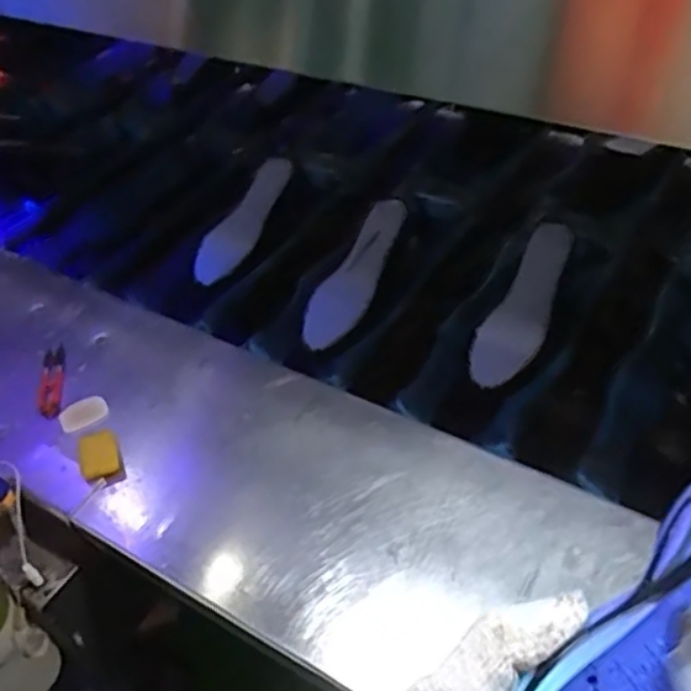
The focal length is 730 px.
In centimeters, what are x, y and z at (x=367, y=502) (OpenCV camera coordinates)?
(1.9, 13.6, 63.1)

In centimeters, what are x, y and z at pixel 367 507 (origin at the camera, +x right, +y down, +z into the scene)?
(1.9, 13.9, 62.8)

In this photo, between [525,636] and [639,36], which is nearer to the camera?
[525,636]

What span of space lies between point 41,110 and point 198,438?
95.6cm

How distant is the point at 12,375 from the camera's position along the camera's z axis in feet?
2.610

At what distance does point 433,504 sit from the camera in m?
0.624

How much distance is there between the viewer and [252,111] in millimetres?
1232

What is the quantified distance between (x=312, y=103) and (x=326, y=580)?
0.872m

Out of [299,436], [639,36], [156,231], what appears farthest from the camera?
[156,231]

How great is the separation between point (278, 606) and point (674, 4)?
711 mm

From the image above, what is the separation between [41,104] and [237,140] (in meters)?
0.442

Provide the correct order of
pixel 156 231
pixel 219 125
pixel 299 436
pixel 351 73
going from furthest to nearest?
pixel 219 125
pixel 156 231
pixel 299 436
pixel 351 73

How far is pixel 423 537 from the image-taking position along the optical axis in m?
0.607

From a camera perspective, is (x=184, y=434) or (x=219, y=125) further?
(x=219, y=125)

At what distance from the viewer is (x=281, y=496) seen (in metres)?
0.651

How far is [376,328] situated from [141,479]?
305 millimetres

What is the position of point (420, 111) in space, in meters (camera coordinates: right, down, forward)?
(0.130, -0.406, 1.267)

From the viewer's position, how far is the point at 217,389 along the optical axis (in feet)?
2.453

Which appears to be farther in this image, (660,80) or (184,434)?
(660,80)

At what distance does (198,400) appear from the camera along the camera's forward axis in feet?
2.434

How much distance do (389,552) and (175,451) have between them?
0.236 meters

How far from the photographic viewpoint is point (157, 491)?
67.7cm

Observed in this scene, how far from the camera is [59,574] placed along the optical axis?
27.07 inches
